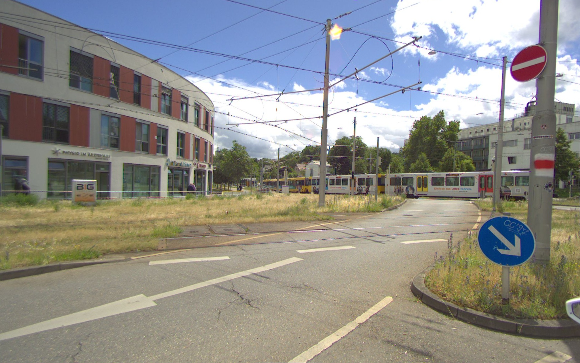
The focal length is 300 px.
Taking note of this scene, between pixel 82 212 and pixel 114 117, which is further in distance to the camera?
pixel 114 117

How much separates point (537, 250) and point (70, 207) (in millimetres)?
17736

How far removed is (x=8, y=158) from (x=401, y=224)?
2416 cm

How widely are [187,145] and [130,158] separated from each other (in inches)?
338

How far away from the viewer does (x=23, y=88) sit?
19.5m

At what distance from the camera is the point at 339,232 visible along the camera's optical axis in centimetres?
886

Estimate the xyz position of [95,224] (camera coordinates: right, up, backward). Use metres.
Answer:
(-6.29, -1.23, -9.52)

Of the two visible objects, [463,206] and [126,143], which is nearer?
[463,206]

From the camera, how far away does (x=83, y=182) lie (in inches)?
655

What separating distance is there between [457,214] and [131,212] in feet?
49.7

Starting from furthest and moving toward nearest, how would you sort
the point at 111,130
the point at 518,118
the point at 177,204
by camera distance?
1. the point at 518,118
2. the point at 111,130
3. the point at 177,204

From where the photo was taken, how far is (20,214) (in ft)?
38.7

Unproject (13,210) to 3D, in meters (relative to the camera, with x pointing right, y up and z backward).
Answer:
(-11.96, -1.08, -12.75)

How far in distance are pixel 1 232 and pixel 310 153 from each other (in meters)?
36.0

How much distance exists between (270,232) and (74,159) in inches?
834

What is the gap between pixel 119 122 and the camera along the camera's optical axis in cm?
2515

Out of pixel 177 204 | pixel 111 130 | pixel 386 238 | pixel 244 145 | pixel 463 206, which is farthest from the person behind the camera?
pixel 244 145

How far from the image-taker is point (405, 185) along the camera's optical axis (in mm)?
41690

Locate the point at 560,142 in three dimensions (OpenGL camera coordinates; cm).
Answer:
(4408, 657, -4894)

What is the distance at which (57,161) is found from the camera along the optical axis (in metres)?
21.5

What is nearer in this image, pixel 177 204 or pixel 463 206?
pixel 177 204

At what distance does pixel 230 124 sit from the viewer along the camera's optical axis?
19902mm

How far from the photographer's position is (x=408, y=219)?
477 inches
